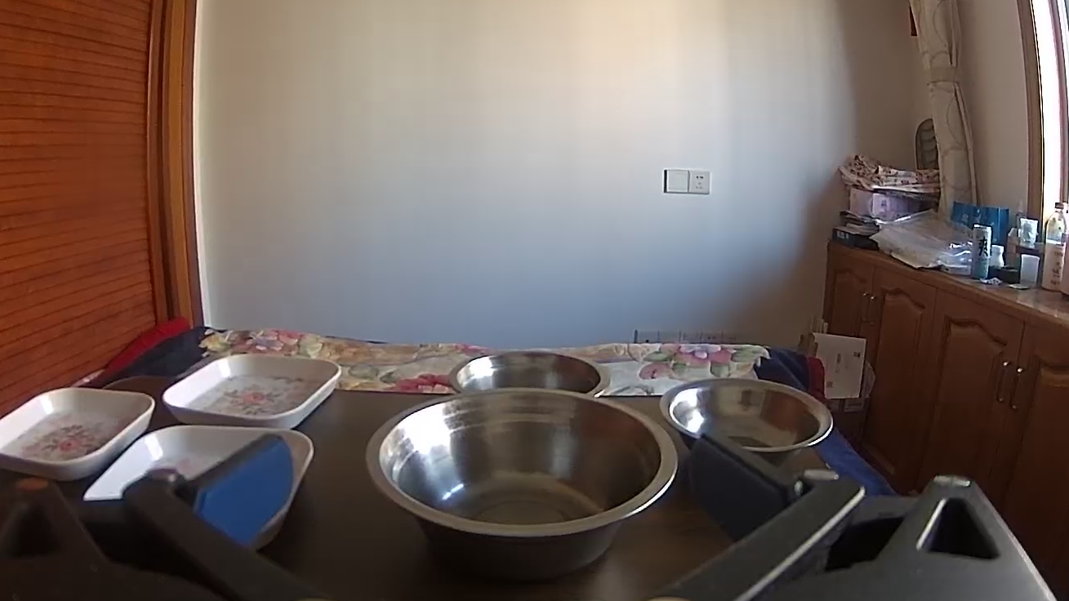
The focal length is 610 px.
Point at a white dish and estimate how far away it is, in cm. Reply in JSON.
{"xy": [239, 389], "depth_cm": 55.0}
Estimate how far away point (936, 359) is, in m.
1.31
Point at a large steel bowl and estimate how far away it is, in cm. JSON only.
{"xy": [557, 364], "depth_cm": 50.7}
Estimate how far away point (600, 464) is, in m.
0.36
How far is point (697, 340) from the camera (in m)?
2.17
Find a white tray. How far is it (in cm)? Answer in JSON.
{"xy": [189, 448], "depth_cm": 41.7}
